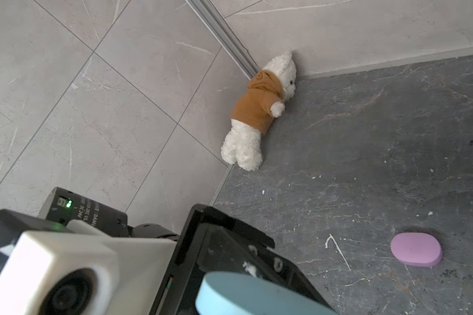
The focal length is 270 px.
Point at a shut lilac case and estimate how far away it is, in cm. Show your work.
Position in the image: (415, 250)
Edges: (416, 232), (416, 266)
Apparent size = 266 - 232 = 34 px
Physical size ~ 4.4 cm
Depth = focal length * physical size / apparent size = 270 * 4.4 / 34 = 34.9 cm
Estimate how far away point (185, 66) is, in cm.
74.9
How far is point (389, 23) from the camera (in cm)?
54.2
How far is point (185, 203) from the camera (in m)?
0.80
